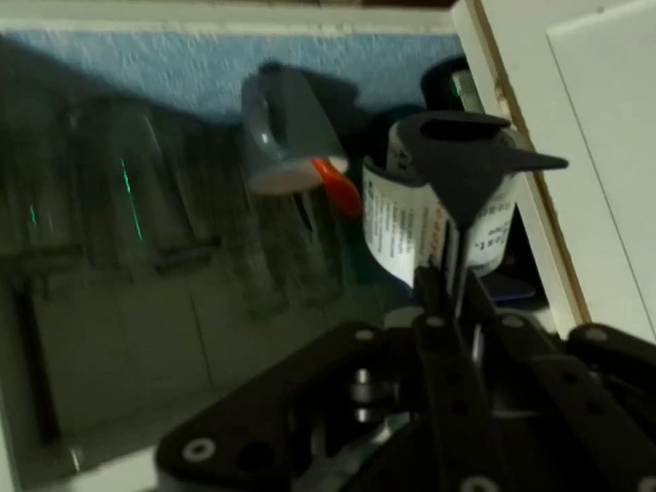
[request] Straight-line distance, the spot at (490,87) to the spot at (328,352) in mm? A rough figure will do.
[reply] ~402 mm.
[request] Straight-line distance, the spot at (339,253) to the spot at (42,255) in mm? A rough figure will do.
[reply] ~342 mm.
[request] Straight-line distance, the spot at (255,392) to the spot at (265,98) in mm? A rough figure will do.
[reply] ~334 mm.
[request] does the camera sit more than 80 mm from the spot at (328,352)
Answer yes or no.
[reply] Yes.
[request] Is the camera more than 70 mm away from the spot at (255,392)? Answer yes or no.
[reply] Yes.
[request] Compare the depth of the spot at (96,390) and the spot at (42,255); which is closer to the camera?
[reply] The spot at (42,255).
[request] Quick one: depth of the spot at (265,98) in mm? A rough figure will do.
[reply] ~398 mm.
